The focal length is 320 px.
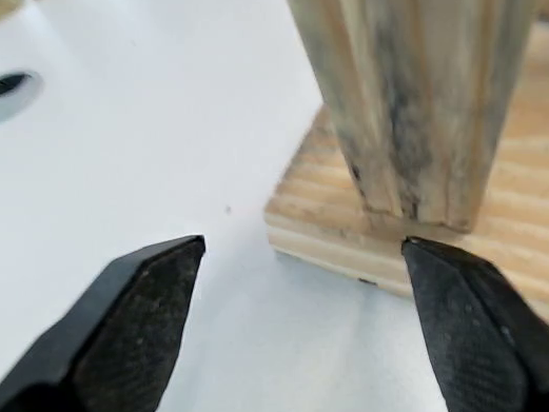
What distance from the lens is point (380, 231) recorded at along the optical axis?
0.362ft

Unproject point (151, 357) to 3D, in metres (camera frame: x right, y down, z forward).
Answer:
(-0.026, 0.032, 0.069)

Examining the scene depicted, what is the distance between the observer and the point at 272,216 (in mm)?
122

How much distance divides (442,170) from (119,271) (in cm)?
8.3

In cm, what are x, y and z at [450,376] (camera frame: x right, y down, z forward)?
(3.8, 3.7, 6.6)

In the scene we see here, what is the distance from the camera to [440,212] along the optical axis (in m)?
0.099

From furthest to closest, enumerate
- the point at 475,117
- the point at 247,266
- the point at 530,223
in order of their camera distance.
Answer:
the point at 247,266 → the point at 530,223 → the point at 475,117

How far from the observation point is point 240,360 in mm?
115

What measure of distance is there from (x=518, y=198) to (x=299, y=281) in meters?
0.084

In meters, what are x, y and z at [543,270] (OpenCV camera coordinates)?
(0.081, 0.019, 0.091)

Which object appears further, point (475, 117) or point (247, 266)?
point (247, 266)

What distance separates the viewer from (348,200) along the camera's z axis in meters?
0.119

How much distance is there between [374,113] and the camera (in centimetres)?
7.6

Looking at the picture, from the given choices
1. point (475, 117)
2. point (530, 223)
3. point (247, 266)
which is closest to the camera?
point (475, 117)

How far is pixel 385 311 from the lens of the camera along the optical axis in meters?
0.116

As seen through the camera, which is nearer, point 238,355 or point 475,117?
point 475,117

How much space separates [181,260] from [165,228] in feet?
0.238

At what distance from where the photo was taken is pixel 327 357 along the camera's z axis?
0.365 ft

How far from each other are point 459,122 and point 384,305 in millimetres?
74

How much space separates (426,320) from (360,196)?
47 millimetres

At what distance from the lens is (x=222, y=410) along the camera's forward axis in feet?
0.355

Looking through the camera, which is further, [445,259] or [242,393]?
[242,393]
